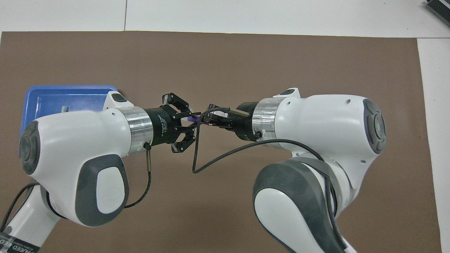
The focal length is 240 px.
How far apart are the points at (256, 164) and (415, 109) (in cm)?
62.8
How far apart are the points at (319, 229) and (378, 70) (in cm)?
88.1
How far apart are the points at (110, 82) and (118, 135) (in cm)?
59.7
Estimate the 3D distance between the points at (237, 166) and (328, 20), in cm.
67.1
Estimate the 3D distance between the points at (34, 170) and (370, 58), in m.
1.066
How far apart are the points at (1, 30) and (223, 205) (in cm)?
107.9
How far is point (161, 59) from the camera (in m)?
0.923
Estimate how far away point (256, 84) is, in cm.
91.0
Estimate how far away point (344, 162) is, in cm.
33.1
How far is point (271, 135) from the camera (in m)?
0.383
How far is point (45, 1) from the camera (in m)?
0.954
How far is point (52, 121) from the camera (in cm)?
32.6
